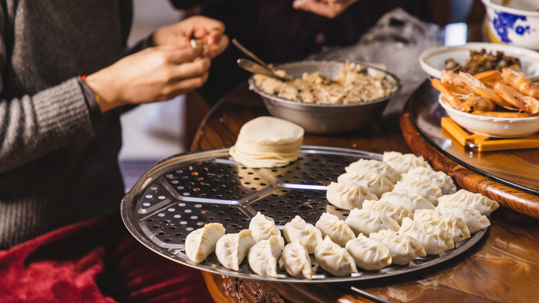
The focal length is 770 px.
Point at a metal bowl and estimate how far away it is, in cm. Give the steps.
Position in the image: (326, 111)
Edge pixels: (250, 87), (387, 104)
Apparent size = √((387 - 250)² + (104 - 87)²) = 138 px
True size ≈ 19.4 cm
Distance from the camera = focal length × true size / apparent size = 770 × 19.4 / 138 = 108.2 cm
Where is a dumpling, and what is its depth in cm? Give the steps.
Position in the image: (470, 201)
Edge pixels: (438, 198), (499, 207)
Apparent size = √((499 - 438)² + (207 - 198)²) = 62 px
True size ≈ 7.0 cm
Distance from the camera = focal length × true size / apparent size = 770 × 7.0 / 62 = 86.9 cm
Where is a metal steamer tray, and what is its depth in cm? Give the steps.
Position in the image: (240, 200)
Edge pixels: (124, 198), (486, 231)
Apparent size = √((486 - 124)² + (231 - 198)²) = 364 px
True size ≈ 43.8 cm
Distance from the camera = focal length × true size / apparent size = 770 × 43.8 / 364 = 92.7 cm
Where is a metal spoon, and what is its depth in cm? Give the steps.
Position in the image: (259, 69)
Edge pixels: (238, 61), (289, 80)
Apparent size = √((289 - 238)² + (80 - 61)²) = 54 px
True size ≈ 8.1 cm
Distance from the camera = focal length × true size / apparent size = 770 × 8.1 / 54 = 115.5 cm
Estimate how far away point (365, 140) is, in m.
1.10
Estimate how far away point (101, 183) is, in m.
1.21
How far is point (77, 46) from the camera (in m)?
1.15
